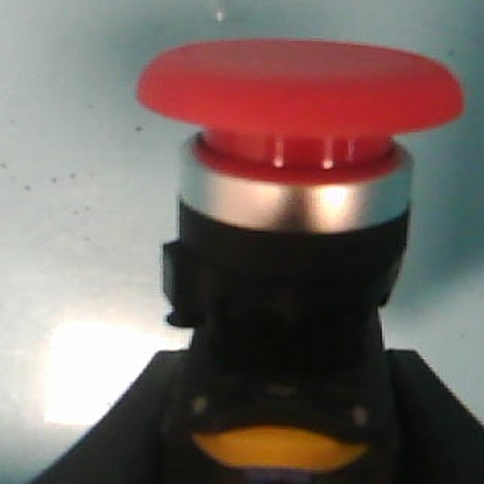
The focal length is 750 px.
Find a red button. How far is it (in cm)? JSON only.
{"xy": [282, 104], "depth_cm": 7.9}
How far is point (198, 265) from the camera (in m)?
0.088
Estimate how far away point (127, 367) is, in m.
0.173
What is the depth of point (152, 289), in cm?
16.9
